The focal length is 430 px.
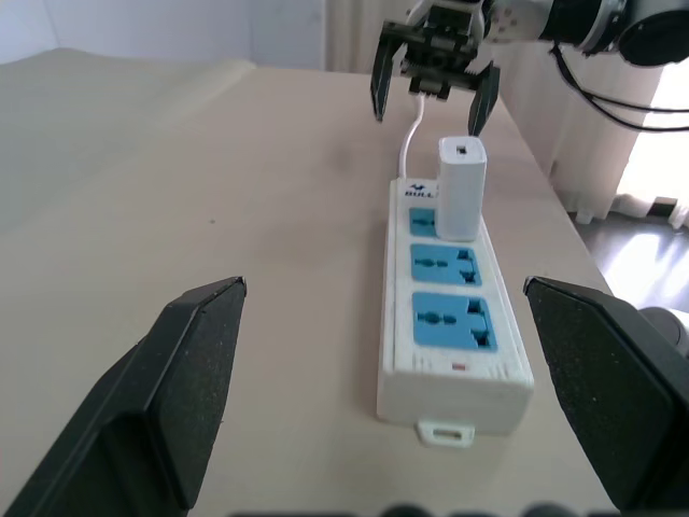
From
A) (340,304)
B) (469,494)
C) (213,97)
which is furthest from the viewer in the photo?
(213,97)

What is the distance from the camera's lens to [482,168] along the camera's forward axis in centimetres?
20.6

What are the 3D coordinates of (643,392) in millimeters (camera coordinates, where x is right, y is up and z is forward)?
(45, -20, 63)

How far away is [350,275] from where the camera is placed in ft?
0.84

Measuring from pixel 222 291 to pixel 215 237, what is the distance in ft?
0.66

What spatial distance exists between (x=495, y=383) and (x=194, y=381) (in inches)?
4.81

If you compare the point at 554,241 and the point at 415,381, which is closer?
the point at 415,381

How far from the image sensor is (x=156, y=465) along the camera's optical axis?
0.06 m

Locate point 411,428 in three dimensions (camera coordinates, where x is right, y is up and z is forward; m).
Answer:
(0.028, -0.069, 0.174)

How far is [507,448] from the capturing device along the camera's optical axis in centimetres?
16.7

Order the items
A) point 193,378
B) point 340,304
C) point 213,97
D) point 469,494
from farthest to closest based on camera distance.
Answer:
point 213,97, point 340,304, point 469,494, point 193,378

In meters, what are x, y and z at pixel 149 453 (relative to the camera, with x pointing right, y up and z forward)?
(-0.028, -0.028, 0.061)

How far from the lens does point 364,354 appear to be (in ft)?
0.67

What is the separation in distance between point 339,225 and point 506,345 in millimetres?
160

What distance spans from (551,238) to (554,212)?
41 millimetres

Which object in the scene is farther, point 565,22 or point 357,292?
point 565,22

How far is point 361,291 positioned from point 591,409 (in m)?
0.17

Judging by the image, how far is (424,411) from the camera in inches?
6.72

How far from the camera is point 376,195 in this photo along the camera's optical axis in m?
0.34

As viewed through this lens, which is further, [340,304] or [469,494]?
[340,304]

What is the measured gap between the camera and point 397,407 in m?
0.17

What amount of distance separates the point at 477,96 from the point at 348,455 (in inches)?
10.89

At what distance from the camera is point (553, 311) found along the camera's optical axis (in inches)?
3.55
